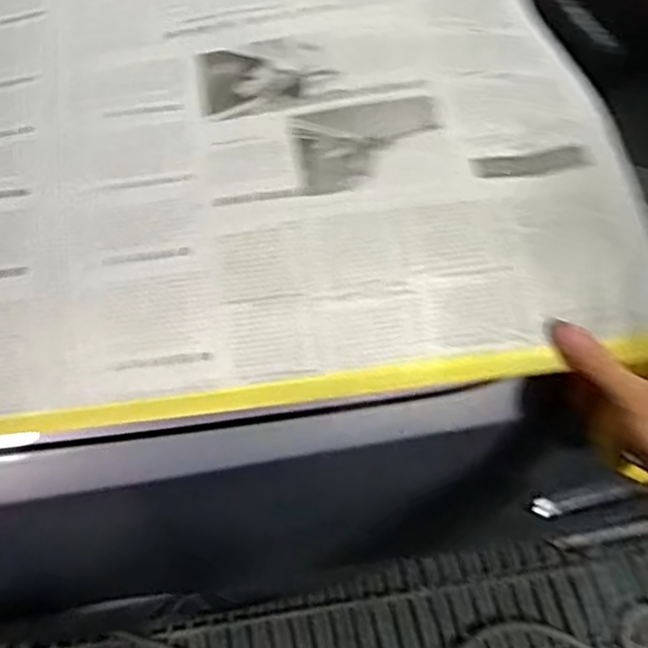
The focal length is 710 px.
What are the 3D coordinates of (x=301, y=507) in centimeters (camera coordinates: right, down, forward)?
(-2.3, 14.2, 60.0)

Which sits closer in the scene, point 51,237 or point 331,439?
point 51,237

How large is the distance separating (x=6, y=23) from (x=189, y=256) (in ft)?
0.976

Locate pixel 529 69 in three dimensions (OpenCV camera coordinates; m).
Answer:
(0.149, -0.190, 0.537)

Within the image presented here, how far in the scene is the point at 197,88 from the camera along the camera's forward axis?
0.530 meters

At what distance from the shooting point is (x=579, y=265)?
1.631 ft

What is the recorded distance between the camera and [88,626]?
4.267ft

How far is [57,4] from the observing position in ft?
1.854

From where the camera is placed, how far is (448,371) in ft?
1.626

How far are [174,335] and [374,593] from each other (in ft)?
3.561

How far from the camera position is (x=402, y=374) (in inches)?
19.42

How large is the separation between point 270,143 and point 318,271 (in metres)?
0.106

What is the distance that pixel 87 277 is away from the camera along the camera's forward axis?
468mm

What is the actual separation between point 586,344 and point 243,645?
3.631 ft

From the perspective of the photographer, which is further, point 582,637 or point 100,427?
point 582,637

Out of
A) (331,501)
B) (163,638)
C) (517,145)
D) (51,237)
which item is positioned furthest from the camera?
(163,638)

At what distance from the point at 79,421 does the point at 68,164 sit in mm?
186

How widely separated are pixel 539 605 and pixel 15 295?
128.9 centimetres

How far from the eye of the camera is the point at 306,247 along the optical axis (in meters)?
0.485

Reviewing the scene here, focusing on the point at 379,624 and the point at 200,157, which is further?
the point at 379,624

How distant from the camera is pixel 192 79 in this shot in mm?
536

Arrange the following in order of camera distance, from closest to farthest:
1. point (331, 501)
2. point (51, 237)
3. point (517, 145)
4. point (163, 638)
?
point (51, 237) → point (517, 145) → point (331, 501) → point (163, 638)

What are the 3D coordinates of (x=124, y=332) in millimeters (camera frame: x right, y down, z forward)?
(-136, 6, 471)
